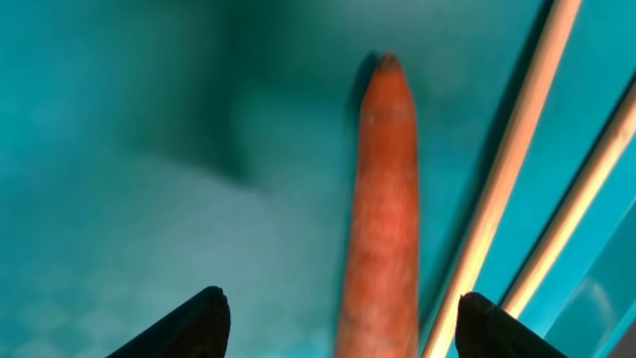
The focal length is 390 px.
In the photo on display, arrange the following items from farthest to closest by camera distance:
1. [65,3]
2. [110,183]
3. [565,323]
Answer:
[565,323]
[110,183]
[65,3]

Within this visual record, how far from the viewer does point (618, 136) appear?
0.117 m

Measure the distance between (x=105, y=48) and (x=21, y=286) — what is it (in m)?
0.084

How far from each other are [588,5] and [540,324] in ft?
0.406

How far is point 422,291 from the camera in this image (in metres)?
0.143

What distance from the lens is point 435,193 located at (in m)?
0.127

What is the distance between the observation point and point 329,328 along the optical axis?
0.148 metres

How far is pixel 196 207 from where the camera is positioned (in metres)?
0.124

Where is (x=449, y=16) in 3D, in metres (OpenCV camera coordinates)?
(0.036, -0.045, 0.104)

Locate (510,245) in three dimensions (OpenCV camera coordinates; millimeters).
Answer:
(70, 24, 138)

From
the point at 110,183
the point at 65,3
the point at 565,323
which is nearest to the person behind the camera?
the point at 65,3

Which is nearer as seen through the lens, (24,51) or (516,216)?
(24,51)

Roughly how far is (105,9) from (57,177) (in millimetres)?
50

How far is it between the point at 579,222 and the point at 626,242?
0.069ft

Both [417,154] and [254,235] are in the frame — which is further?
[254,235]

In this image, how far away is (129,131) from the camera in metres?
0.113

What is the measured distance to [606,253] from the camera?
0.471 ft

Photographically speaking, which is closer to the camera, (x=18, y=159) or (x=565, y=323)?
(x=18, y=159)

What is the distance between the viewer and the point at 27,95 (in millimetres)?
107

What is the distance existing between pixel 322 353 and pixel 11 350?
4.24 inches

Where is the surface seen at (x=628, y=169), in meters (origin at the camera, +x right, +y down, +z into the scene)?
(0.110, -0.003, 0.130)

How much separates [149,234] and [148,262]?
0.035 feet

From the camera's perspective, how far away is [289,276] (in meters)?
0.137
